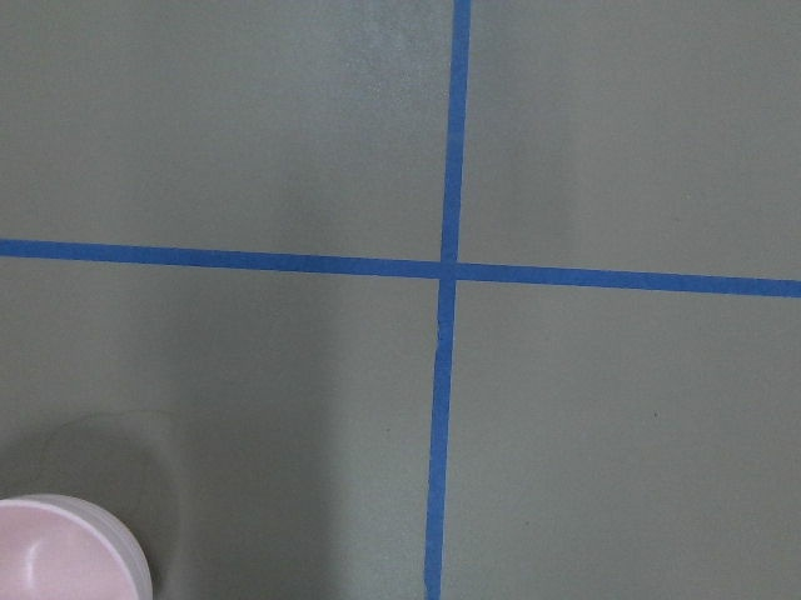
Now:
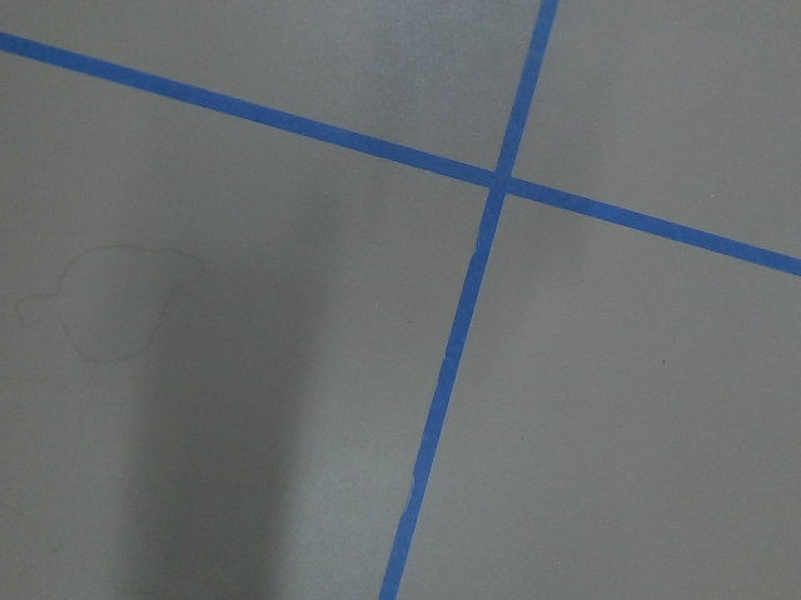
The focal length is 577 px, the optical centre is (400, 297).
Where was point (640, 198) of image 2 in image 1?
[592, 254]
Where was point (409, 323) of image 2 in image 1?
[389, 428]
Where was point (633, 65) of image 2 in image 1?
[557, 125]
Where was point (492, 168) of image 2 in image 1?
[437, 259]
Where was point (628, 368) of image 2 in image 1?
[619, 426]
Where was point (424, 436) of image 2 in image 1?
[428, 537]
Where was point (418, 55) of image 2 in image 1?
[342, 166]
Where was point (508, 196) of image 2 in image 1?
[459, 282]
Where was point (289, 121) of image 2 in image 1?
[232, 259]
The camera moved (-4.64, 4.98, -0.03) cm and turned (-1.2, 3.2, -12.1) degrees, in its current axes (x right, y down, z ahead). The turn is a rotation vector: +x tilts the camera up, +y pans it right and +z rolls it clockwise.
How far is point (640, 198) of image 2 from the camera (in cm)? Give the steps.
In image 1: (592, 254)
Lens distortion: small
Corrected for the turn = (592, 254) rotated by (1.2, -3.2, 12.1) degrees = (563, 280)
Disparity in y = 280 - 198 = 82 px
Pixels from centre = 280 - 297 = -17 px
Depth = (focal length * move down - pixels from centre * move ahead) / disparity = (577 * 4.98 - (-17) * (-0.03)) / 82 = (2873.46 - 0.51) / 82 = 2872.95 / 82 = 35.0 cm
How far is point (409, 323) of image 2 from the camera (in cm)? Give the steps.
In image 1: (389, 428)
Lens distortion: small
Corrected for the turn = (389, 428) rotated by (1.2, -3.2, 12.1) degrees = (331, 407)
Disparity in y = 407 - 323 = 84 px
Pixels from centre = 407 - 297 = 110 px
Depth = (focal length * move down - pixels from centre * move ahead) / disparity = (577 * 4.98 - 110 * (-0.03)) / 84 = (2873.46 - (-3.3)) / 84 = 2876.76 / 84 = 34.2 cm
